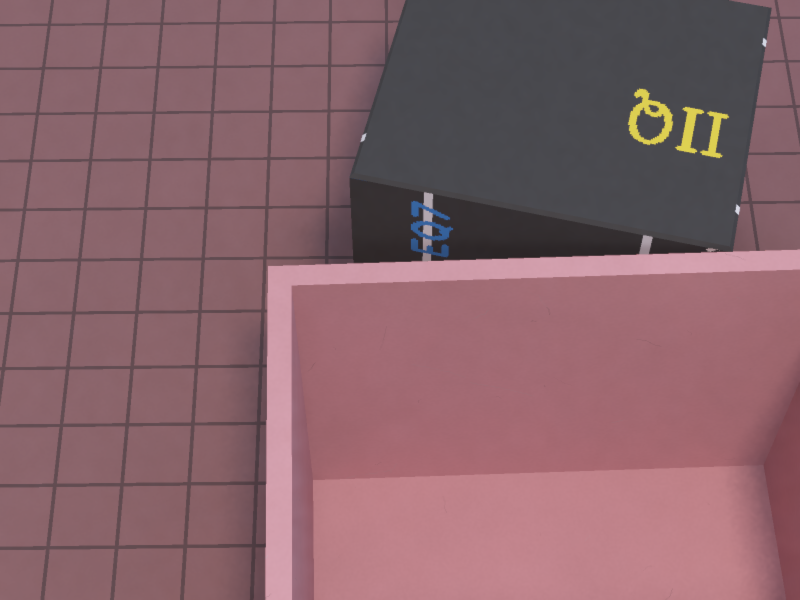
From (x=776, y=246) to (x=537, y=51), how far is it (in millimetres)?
106

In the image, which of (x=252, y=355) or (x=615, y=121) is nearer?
(x=615, y=121)

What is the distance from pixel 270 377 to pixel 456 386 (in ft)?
0.20

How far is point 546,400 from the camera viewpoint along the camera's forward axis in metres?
0.35

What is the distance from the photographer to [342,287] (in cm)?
31.0

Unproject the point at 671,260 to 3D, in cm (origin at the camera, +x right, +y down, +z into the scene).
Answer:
(5.2, -0.8, 31.2)

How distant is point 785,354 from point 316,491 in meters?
0.11

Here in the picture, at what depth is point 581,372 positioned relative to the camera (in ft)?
1.12

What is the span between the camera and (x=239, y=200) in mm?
428

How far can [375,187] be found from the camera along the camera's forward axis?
33.3 centimetres

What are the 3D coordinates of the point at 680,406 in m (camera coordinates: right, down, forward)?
(0.062, 0.023, 0.357)

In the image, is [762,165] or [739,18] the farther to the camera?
[762,165]

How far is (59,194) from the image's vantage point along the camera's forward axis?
0.43m

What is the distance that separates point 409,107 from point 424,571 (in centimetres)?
10.7

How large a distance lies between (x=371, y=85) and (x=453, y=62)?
10.3 cm

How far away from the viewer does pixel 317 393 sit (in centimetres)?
34.6

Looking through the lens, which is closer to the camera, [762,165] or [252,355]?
[252,355]

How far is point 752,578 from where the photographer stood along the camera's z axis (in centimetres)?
36.9

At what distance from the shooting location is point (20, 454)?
389 millimetres

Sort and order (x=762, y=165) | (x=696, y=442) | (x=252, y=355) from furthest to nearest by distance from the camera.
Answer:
(x=762, y=165) > (x=252, y=355) > (x=696, y=442)

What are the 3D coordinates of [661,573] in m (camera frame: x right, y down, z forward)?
(0.060, 0.062, 0.370)

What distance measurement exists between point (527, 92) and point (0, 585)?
164mm

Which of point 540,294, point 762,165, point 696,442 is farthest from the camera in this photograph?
point 762,165
